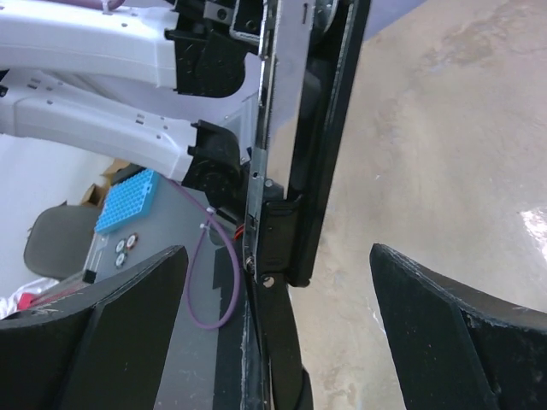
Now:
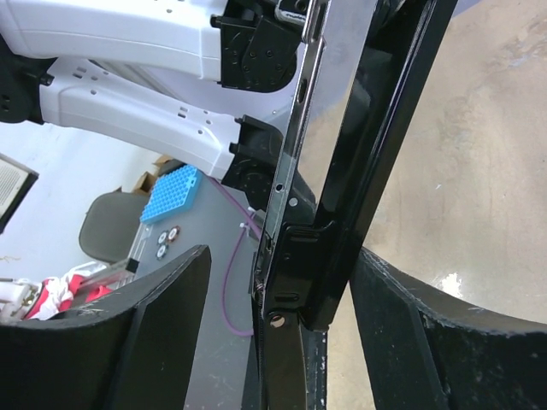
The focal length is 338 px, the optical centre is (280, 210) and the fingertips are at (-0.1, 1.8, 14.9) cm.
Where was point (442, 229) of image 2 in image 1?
[382, 213]
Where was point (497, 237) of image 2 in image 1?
[426, 216]
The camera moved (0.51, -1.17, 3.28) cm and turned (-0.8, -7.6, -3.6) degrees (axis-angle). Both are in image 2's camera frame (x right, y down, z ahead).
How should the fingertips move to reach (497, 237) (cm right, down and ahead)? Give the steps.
Match in image 1: (426, 216)
Lens distortion: small, but there's too little parallax to triangulate reliably
Depth ≈ 30.0 cm
Right of the camera ≈ 19.5 cm
Down from the camera ≈ 2.4 cm
Offset = (right, down, depth) − fingertips = (19.5, 2.4, 30.0) − (-0.1, 1.8, 14.9) = (19.6, 0.6, 15.1) cm
Between the fingers? no
